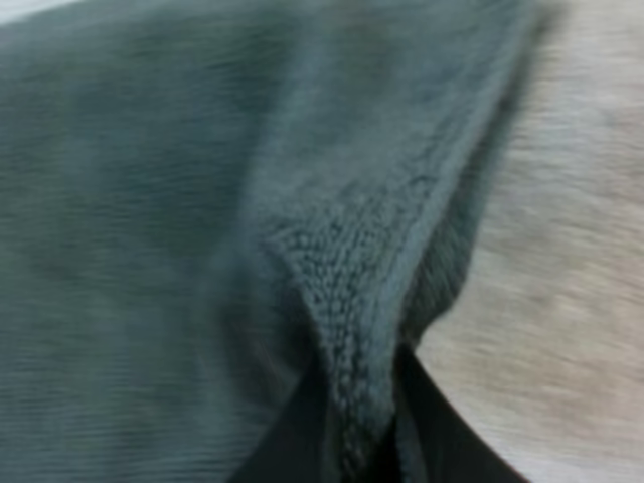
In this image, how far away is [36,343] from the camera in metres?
0.157

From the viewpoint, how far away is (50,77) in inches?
6.42

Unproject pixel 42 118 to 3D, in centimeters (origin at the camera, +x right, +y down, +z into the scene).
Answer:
(-7.5, -3.5, 16.2)

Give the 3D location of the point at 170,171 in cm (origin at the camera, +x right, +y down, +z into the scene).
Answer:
(-4.0, -2.0, 15.4)

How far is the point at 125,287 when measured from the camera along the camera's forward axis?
155 millimetres

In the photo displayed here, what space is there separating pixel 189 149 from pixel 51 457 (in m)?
0.084

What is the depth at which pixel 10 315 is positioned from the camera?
0.158m

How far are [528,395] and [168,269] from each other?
9.7 cm

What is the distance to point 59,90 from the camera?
16.2cm

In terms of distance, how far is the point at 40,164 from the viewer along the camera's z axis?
6.34 inches

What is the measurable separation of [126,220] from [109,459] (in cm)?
5.8

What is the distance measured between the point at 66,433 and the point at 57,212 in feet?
0.182

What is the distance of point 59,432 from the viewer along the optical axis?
0.153 metres

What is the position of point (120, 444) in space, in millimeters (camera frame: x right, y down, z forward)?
(-51, 47, 149)

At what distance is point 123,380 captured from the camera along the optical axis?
15.1cm

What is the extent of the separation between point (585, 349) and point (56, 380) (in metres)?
0.132

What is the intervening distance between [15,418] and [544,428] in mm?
134

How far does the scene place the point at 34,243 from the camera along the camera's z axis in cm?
15.9
